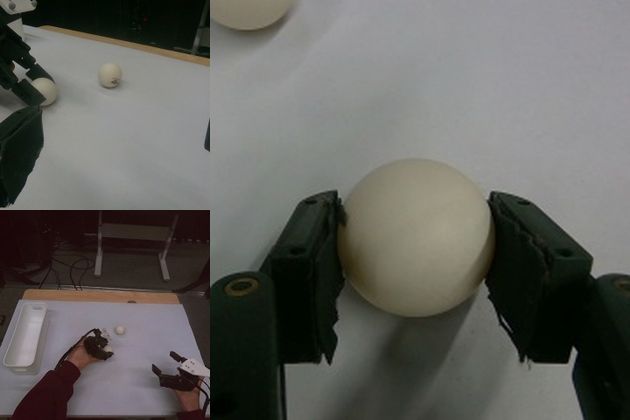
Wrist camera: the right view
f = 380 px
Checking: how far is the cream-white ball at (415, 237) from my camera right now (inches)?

2.8 in

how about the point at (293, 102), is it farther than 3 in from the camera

Yep

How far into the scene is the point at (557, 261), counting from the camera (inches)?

2.6 in

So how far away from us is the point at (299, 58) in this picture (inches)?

5.4 in

